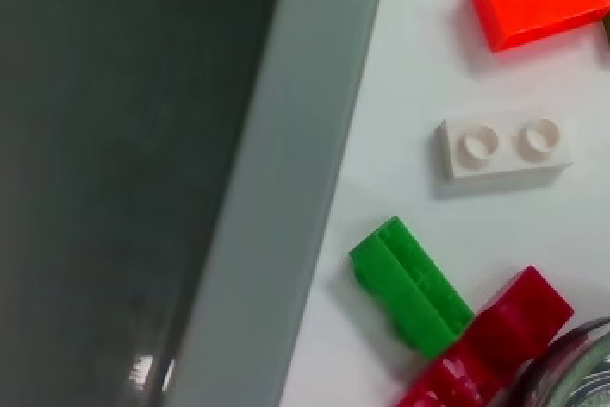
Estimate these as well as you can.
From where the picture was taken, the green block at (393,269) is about 25.1cm away.
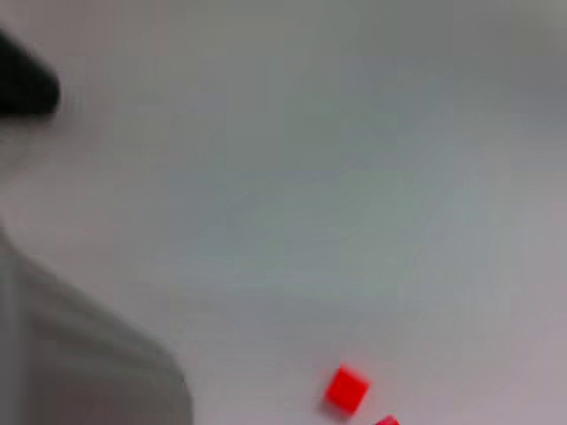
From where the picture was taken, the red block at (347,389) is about 25.2cm away.
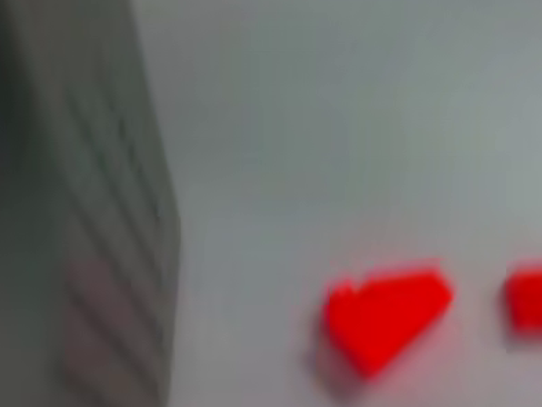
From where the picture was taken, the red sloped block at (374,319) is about 22.4cm away.
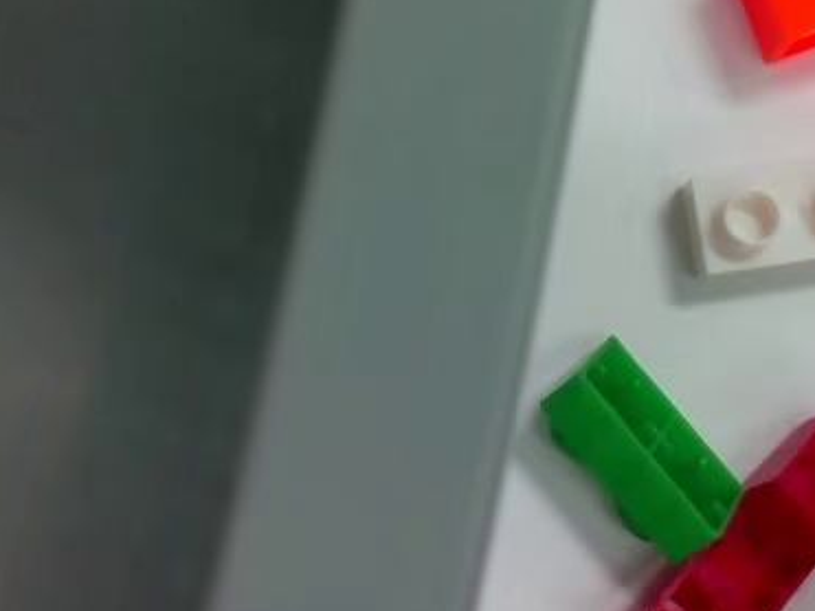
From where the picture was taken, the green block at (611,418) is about 20.1cm away.
